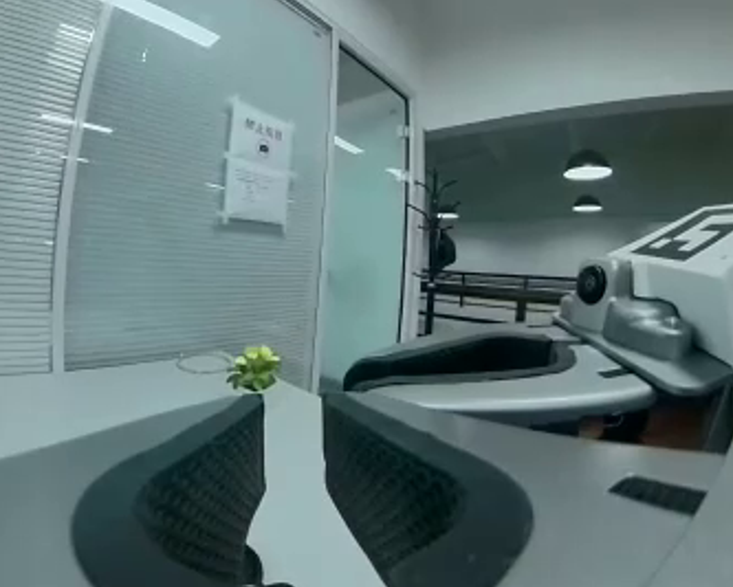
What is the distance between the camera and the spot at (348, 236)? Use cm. 175.5 cm.
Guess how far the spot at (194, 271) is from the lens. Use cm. 100.8 cm.
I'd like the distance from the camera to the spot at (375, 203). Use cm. 195.4 cm.
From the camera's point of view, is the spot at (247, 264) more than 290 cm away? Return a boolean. False
